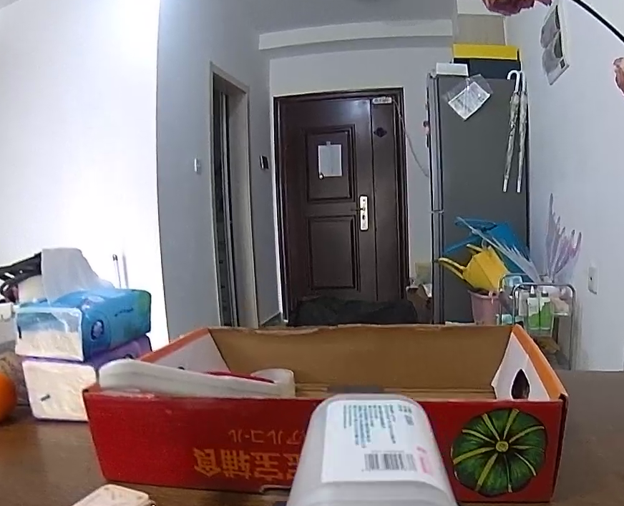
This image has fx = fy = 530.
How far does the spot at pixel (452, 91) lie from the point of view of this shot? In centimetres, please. around 293.2 centimetres
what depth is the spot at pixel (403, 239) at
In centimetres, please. around 471.7 centimetres
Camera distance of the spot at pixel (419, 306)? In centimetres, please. around 421.8 centimetres
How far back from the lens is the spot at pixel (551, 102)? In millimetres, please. around 2257 millimetres
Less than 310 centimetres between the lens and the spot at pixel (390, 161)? no
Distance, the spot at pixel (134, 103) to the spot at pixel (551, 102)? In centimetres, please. around 213.3 centimetres
